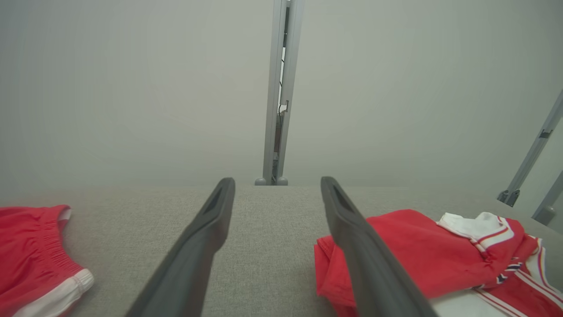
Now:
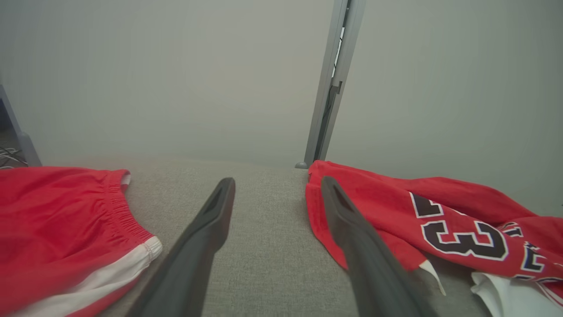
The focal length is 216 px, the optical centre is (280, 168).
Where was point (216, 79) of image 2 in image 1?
[166, 105]
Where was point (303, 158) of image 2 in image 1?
[261, 174]
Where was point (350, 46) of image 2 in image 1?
[292, 67]
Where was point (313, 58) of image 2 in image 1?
[259, 80]
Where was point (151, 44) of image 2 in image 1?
[97, 74]
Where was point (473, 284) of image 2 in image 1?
hidden
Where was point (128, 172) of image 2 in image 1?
[68, 207]
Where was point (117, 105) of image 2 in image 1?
[65, 137]
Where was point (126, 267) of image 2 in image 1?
[54, 301]
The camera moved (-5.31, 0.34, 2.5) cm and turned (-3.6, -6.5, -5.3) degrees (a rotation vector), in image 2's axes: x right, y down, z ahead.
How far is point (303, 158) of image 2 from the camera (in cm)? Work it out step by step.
Same point in image 1: (261, 174)
Lens distortion: small
Without the rotation = (261, 174) rotated by (3.6, 6.5, 5.3) degrees = (286, 160)
Disparity in x = 286 - 303 = -17 px
Pixels from centre = 286 - 280 = 6 px
Depth = (focal length * move right - pixels from centre * move ahead) / disparity = (216 * (-5.31) - 6 * 2.5) / (-17) = (-1146.96 - 15) / (-17) = -1161.96 / (-17) = 68.4 cm
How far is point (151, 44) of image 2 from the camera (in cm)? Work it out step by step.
Same point in image 1: (97, 74)
Lens distortion: too large to triangulate
Depth by eye ~ 53.6 cm
